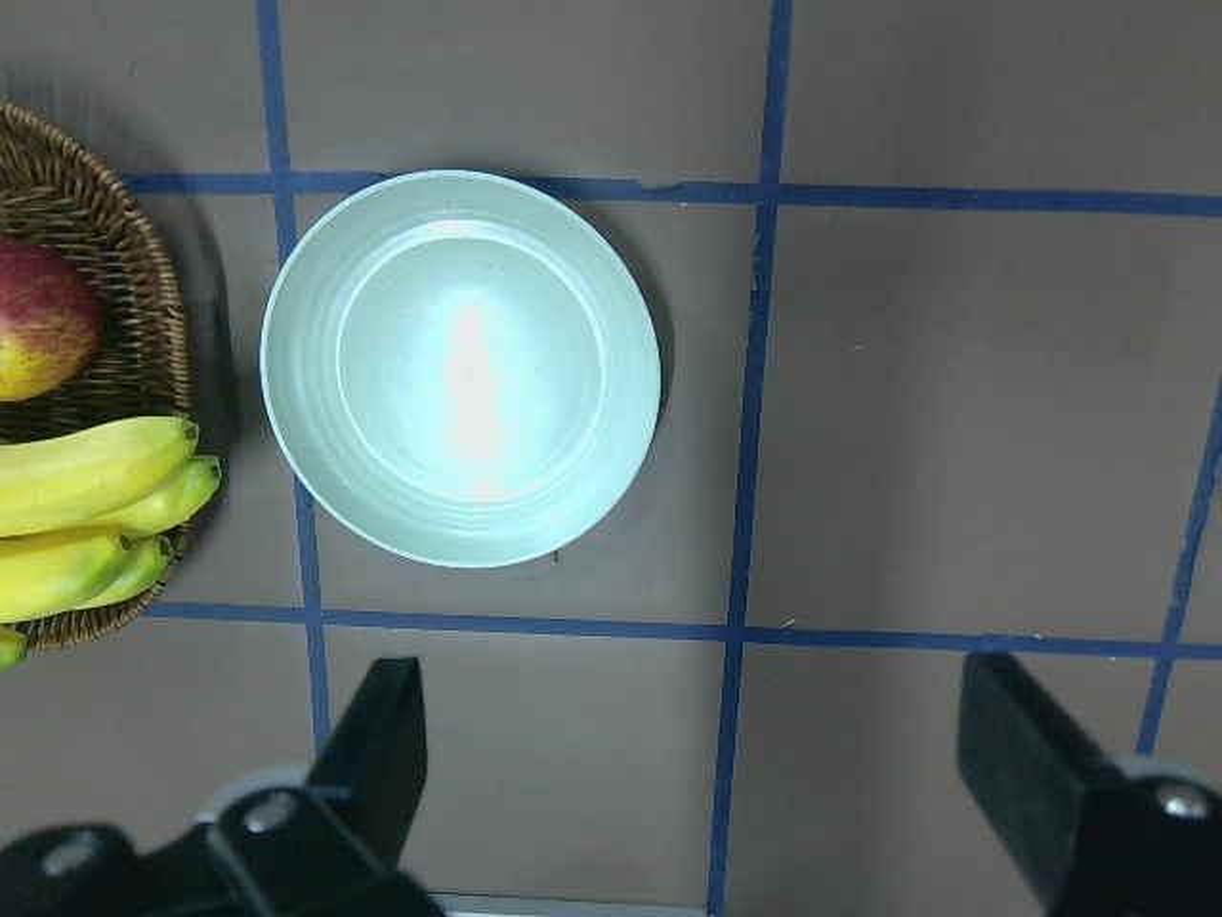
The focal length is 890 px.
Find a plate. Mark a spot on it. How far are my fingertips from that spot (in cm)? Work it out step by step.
Where the fingertips would meet: pixel (691, 672), depth ≈ 15.9 cm
Plate: pixel (461, 344), depth ≈ 45.3 cm
Forward = object depth - fingertip depth = 45.3 - 15.9 = 29.4 cm
Right of the fingertips ≈ -9.5 cm
Down from the fingertips ≈ -9.5 cm
Total distance = √(forward² + right² + down²) = √(29.4² + (-9.5)² + (-9.5)²) = 32.3 cm
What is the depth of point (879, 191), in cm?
43.1
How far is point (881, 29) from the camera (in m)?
0.411
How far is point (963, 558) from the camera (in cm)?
48.3
